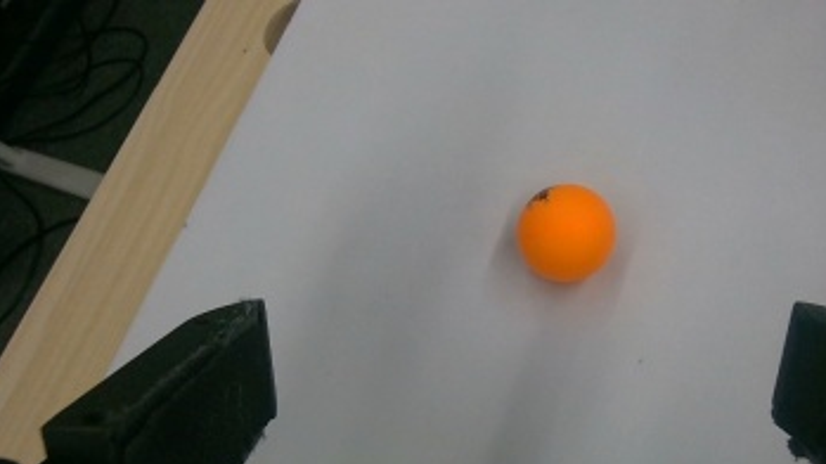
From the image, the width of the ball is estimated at 3.8 centimetres.
